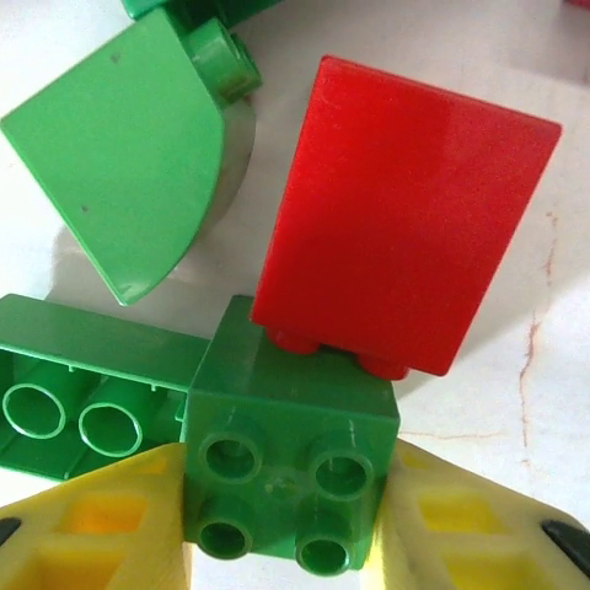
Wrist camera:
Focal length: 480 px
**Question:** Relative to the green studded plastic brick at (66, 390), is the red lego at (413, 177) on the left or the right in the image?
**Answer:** right

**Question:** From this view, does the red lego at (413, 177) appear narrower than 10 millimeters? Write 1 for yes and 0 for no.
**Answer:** 0

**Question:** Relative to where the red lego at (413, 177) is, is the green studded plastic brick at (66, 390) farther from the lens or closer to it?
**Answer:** farther

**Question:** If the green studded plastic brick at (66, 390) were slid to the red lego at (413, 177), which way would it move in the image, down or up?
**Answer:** up

